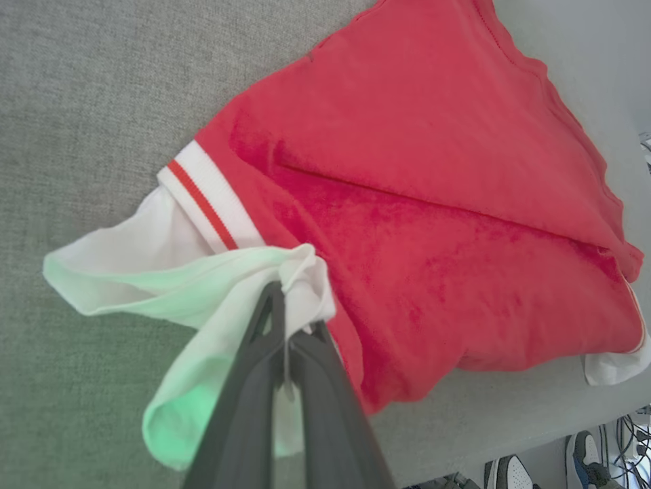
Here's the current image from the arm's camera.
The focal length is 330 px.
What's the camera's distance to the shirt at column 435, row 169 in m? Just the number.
0.190
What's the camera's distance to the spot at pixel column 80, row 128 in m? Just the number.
0.110
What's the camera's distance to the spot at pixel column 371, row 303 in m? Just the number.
0.148
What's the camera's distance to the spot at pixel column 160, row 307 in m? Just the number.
0.104
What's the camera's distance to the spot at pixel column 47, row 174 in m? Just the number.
0.103
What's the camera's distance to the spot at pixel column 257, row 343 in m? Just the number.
0.075
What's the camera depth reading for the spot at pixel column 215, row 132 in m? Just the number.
0.126
